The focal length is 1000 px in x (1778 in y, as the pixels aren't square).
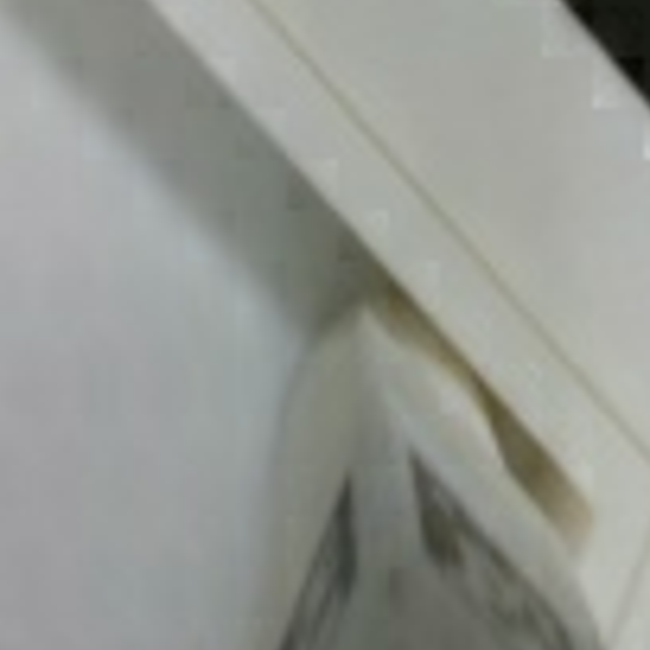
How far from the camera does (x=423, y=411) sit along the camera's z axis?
116mm

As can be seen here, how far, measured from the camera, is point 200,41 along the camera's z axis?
0.121 meters

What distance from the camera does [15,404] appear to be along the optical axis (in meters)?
0.152

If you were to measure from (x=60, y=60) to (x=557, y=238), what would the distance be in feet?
0.236

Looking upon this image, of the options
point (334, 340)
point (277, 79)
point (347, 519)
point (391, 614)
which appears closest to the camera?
point (391, 614)

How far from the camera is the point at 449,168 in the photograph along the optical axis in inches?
4.83

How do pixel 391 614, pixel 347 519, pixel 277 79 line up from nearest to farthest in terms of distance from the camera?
1. pixel 391 614
2. pixel 347 519
3. pixel 277 79

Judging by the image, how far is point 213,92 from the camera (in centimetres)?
14.7

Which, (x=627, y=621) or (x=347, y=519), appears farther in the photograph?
(x=627, y=621)

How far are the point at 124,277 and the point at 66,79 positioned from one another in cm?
1.8

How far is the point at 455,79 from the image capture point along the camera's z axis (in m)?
0.121

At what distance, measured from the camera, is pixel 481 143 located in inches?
4.81

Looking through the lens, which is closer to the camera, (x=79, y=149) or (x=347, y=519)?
(x=347, y=519)

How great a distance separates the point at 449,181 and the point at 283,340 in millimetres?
37

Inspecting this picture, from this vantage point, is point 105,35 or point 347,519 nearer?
point 347,519

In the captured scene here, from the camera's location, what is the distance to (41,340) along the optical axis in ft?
0.495

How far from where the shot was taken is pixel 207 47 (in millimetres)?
121

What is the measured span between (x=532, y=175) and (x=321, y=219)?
37 mm

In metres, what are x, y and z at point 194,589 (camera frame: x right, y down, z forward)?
(-0.020, 0.022, 0.155)

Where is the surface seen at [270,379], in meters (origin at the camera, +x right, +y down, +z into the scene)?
(-0.008, 0.005, 0.152)

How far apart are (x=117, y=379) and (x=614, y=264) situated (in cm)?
7.3

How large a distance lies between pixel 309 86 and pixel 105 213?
1.62 inches

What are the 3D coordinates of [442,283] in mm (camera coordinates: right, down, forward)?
(15, -3, 124)
